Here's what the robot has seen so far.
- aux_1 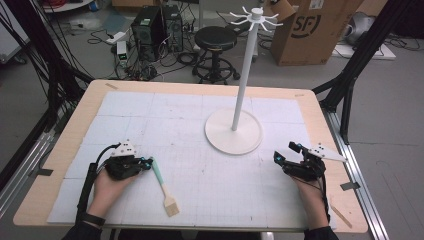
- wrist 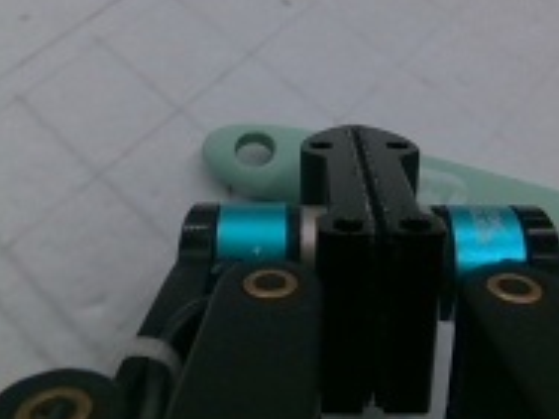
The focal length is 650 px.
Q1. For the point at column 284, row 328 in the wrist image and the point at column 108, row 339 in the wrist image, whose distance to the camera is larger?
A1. The point at column 108, row 339 in the wrist image

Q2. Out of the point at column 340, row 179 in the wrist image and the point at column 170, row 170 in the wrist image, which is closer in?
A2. The point at column 340, row 179 in the wrist image

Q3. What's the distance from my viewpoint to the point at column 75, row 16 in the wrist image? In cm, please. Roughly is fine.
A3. ~13cm

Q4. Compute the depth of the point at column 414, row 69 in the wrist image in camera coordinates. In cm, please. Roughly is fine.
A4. ~13cm

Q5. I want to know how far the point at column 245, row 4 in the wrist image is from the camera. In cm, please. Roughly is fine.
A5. ~13cm

